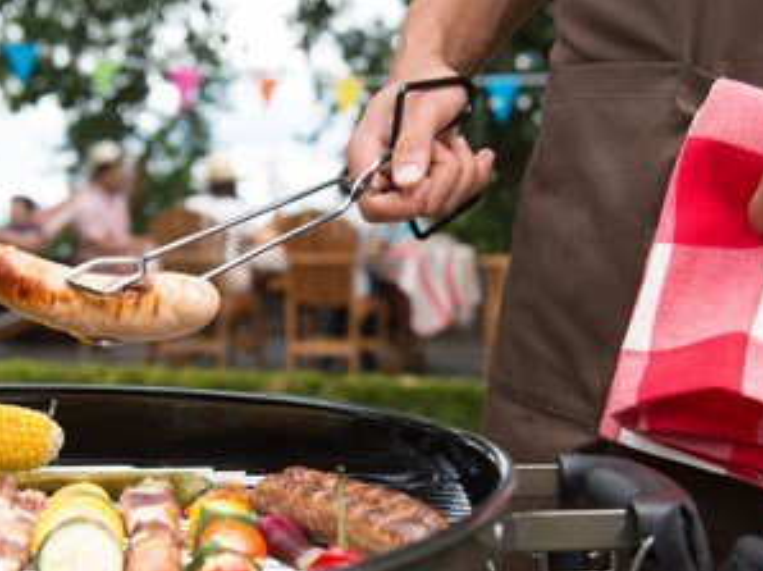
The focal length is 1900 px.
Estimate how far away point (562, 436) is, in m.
1.25
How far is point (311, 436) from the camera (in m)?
1.21
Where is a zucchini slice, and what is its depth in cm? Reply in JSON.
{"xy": [80, 564], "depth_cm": 100.4}
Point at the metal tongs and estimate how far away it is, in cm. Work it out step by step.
Pixel: (349, 195)
Edges: (72, 288), (472, 108)
Size in pixels = √((472 - 72)² + (288 - 108)²) = 439 px
Actual size ≈ 25.9 cm
Distance from the camera = focal length · actual size / size in pixels = 1900 · 25.9 / 439 = 112.1 cm
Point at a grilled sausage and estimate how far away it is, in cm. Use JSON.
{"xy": [88, 308], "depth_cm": 105.2}
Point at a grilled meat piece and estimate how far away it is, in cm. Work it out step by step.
Pixel: (362, 510)
Edges: (254, 490), (444, 528)
Size in pixels = √((444 - 254)² + (528 - 490)²) = 194 px
Actual size ≈ 10.8 cm
Distance from the camera = focal length · actual size / size in pixels = 1900 · 10.8 / 194 = 105.8 cm
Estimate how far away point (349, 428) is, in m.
1.19
